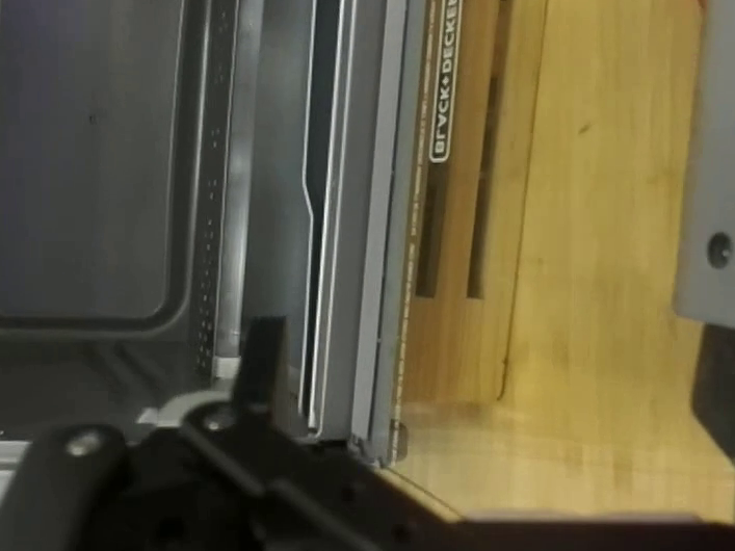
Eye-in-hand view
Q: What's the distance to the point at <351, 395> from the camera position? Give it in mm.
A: 290 mm
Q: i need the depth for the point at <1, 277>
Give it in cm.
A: 47.9 cm
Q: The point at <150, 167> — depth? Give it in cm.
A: 49.6 cm
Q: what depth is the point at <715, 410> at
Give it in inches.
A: 6.1 in
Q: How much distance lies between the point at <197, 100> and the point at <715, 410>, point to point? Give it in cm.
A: 40.6 cm
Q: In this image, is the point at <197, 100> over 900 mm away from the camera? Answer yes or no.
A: no
